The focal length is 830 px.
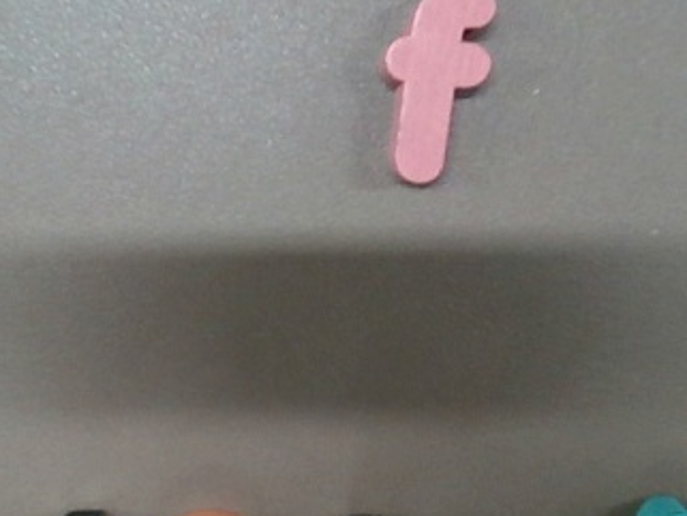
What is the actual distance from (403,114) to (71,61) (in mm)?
57

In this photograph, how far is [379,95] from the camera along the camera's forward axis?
0.144m

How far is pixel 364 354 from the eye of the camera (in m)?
0.150

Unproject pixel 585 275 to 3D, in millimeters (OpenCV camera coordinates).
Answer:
(42, 3, 151)

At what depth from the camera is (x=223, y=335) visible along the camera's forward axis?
0.484ft

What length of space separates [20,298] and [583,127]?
103 mm

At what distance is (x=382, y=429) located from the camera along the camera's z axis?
0.499 ft

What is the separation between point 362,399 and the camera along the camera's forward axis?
151 mm

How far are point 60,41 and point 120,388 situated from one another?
62mm

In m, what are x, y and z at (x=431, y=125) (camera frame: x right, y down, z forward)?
(0.014, -0.022, 0.138)

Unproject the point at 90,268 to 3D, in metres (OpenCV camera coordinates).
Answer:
(-0.045, 0.002, 0.144)

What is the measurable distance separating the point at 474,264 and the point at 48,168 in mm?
77

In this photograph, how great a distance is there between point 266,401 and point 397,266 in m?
0.034

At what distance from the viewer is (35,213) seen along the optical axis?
14.2 cm

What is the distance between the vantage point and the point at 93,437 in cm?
14.8

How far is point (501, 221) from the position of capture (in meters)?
0.148

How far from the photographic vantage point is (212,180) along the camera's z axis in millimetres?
144

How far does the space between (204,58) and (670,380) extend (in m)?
0.101
